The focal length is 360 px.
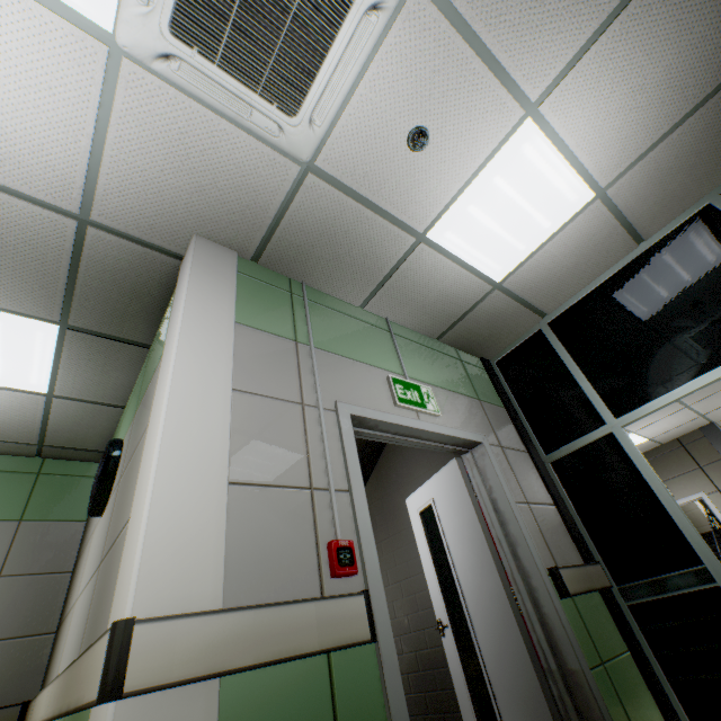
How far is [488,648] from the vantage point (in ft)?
8.51

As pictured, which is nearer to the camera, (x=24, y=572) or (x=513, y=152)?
(x=513, y=152)

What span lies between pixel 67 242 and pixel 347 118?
1.92 meters

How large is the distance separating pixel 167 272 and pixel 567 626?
355 cm

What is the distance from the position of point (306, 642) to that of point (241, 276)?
208cm

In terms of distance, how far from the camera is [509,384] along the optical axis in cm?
398

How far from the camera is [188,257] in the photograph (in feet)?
7.56

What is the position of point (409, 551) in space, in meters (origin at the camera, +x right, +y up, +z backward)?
(0.59, -2.30, -4.35)

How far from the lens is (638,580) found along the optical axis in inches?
107

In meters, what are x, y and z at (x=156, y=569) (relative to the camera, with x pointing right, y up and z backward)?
(-0.69, -0.70, -1.21)

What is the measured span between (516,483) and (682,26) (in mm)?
3091

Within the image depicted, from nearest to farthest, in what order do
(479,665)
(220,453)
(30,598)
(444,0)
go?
(220,453) < (444,0) < (479,665) < (30,598)

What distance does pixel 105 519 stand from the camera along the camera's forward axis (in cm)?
248

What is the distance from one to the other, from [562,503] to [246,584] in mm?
2901

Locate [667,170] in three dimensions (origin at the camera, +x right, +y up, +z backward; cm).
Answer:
(232, 143, -272)

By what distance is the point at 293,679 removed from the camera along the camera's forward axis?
4.18 feet

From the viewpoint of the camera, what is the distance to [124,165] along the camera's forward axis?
203 cm

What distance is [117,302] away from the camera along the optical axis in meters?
2.71

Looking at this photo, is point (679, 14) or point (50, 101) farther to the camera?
point (679, 14)

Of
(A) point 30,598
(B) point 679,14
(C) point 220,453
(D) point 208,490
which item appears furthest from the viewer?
(A) point 30,598

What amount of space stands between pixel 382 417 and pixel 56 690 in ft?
7.04

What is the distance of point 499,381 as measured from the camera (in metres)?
4.04
